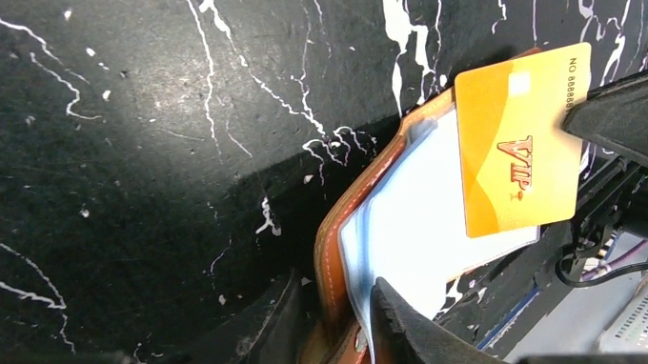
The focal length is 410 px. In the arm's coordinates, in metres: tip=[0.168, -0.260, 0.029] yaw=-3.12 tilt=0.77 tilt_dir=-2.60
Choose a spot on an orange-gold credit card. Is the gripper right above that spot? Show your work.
Orange-gold credit card: pixel (519, 94)
Going straight down, the gripper lands at: (333, 281)
Error right in the picture ≈ 0.096 m
Error up in the picture ≈ 0.054 m
Picture right, in the arm's axes = (cos(yaw), sin(yaw)) = (cos(-3.12), sin(-3.12)) = (-1.000, -0.022)
Picture up, in the arm's axes = (-sin(yaw), cos(yaw)) = (0.022, -1.000)
Move = error right · picture right + error up · picture up = 0.096 · (-1.000, -0.022) + 0.054 · (0.022, -1.000) = (-0.095, -0.056) m
New position = tip + move = (0.168, -0.260) + (-0.095, -0.056) = (0.073, -0.316) m
Distance to move = √((-0.095)² + (-0.056)²) = 0.110 m
Lined up (within 0.02 m)? 0.110 ≥ 0.02, so no
